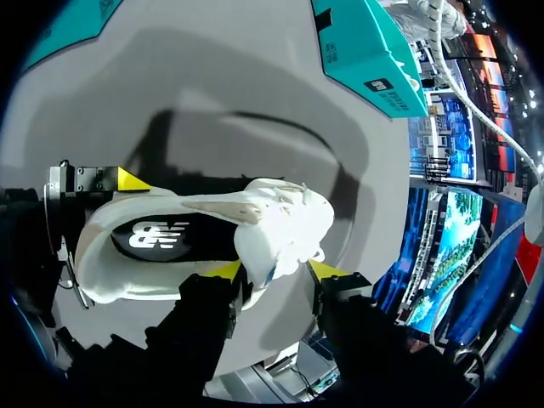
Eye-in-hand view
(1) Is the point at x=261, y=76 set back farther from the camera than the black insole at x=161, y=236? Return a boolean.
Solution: true
